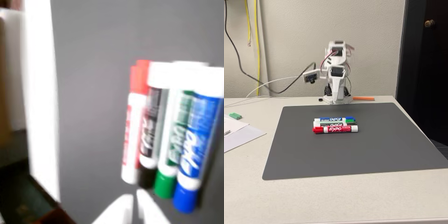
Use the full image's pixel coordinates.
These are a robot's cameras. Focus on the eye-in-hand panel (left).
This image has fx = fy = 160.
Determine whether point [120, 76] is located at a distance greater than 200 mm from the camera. no
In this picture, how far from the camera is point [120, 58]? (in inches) 6.0
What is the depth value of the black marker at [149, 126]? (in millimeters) 131
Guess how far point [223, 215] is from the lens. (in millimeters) 112
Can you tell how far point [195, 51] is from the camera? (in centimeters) 10.4
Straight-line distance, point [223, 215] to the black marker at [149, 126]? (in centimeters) 8.5
